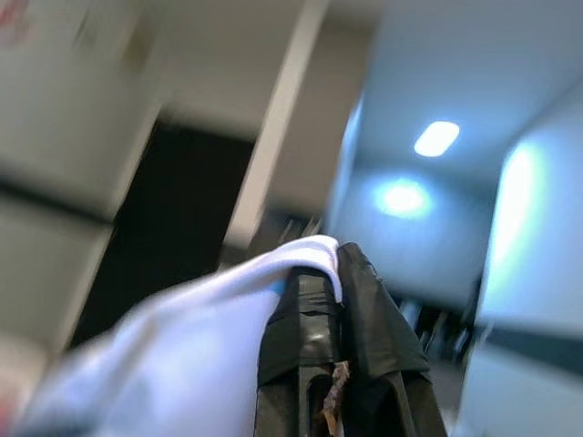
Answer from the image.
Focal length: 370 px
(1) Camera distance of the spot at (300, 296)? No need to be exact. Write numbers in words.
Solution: three inches
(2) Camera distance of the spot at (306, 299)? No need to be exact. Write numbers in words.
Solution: three inches
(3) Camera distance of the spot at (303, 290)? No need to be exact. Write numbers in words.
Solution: three inches
